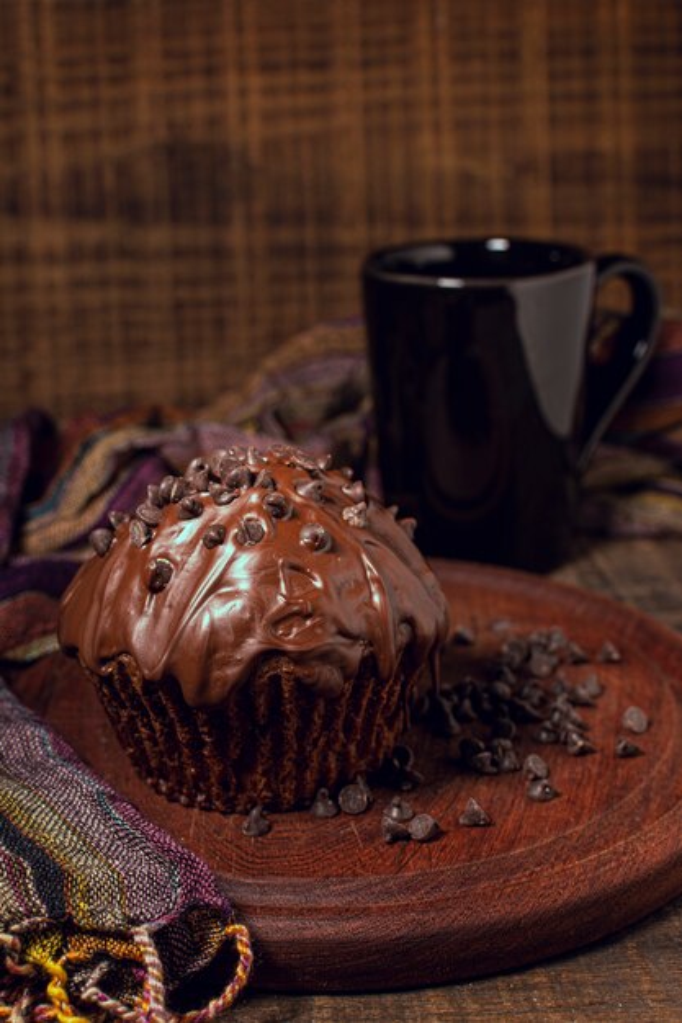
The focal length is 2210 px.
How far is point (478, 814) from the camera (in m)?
0.556
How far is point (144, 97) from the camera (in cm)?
85.1
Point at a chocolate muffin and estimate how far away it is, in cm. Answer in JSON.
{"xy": [255, 629], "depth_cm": 54.9}
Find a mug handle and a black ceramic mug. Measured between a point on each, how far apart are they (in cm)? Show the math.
Mug handle: at (620, 348), depth ≈ 75.2 cm
Black ceramic mug: at (498, 388), depth ≈ 70.3 cm
Difference across the image ≈ 4.8 cm
Depth difference = 75.2 - 70.3 = 4.9 cm
Total distance = √(difference across the image² + depth difference²) = √(4.8² + 4.9²) = 6.9 cm
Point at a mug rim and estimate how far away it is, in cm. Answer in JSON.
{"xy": [475, 280], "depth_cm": 69.5}
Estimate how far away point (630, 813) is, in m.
0.560
